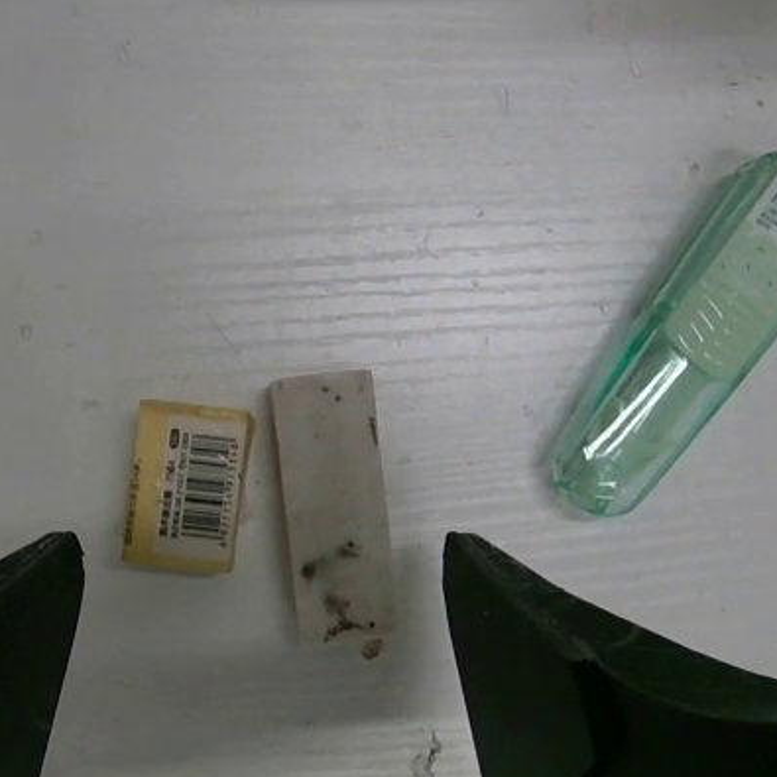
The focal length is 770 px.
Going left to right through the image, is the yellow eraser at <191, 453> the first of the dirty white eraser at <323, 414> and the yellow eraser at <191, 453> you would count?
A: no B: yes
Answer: B
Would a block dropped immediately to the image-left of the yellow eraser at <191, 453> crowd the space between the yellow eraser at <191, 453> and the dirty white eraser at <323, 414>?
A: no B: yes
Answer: A
